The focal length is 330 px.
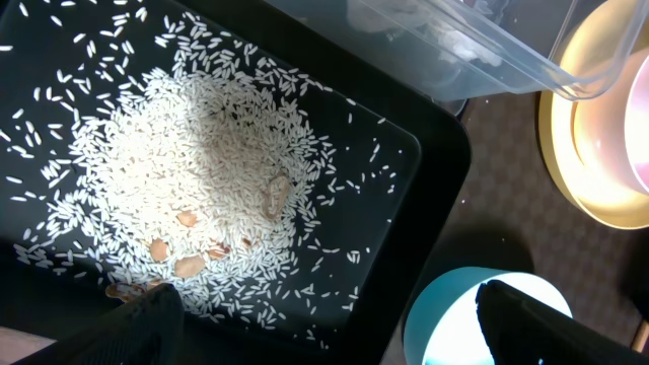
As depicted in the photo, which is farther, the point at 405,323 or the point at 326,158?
the point at 405,323

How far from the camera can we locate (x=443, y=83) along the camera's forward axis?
0.201 meters

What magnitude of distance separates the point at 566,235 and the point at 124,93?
13.43 inches

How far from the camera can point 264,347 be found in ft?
0.703

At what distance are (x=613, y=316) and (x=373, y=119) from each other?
0.957 ft

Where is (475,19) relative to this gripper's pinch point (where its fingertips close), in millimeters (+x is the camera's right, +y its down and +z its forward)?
(57, -95, 28)

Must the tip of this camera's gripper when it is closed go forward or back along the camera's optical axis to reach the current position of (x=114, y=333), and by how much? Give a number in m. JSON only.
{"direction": "back", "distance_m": 0.029}

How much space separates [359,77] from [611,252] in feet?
0.925

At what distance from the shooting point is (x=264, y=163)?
20.5cm

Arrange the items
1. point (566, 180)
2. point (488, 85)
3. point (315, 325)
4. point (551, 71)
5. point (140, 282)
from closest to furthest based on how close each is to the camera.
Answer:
point (551, 71) < point (488, 85) < point (140, 282) < point (315, 325) < point (566, 180)

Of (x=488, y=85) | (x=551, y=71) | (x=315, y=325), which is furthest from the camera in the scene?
(x=315, y=325)

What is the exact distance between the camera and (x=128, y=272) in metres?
0.191

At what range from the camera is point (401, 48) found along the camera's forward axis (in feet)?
0.595

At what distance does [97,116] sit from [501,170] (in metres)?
0.272

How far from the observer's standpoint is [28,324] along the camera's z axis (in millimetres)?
160

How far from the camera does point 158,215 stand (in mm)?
192

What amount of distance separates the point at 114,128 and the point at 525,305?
206 millimetres

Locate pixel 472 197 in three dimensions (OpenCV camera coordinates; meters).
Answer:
(0.109, 0.011, 0.247)

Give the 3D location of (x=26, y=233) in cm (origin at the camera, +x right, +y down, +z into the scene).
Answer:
(-16.4, 2.8, 17.8)

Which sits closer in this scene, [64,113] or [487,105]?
[64,113]

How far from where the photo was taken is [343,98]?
215 millimetres

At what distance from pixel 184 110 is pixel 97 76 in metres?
0.047

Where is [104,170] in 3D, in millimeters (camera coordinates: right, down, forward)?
(-125, -7, 184)

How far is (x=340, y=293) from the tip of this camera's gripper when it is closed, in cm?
14.0

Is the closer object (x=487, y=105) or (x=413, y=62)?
(x=413, y=62)

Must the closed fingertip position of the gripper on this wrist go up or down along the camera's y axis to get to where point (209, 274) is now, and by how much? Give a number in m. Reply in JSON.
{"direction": "down", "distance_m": 0.022}

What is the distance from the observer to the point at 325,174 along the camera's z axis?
21.6 centimetres
